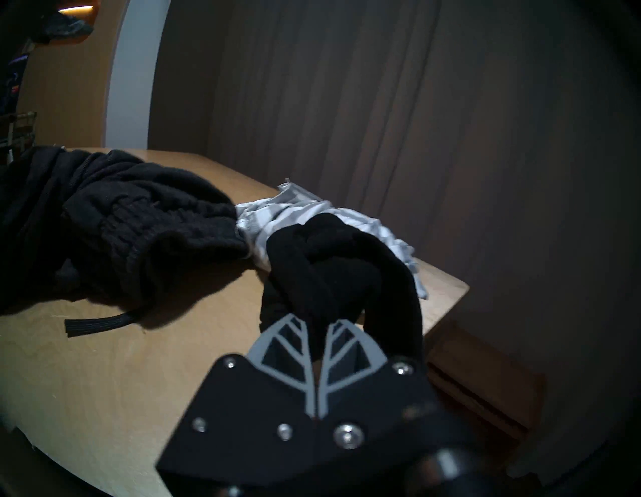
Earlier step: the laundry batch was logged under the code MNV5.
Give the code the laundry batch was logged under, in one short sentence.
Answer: The laundry batch was logged under the code MNV5.
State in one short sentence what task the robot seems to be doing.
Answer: The gripper seems to be handling clothes or cloths on a table.
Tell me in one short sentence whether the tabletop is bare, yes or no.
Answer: No, the tabletop isn't bare.
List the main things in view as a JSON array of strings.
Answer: ["gripper", "black cloth", "dark garment with a drawstring", "white and grey cloth", "wooden table", "curtain"]
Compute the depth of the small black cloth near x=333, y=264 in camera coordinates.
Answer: About 130 millimetres from the camera.
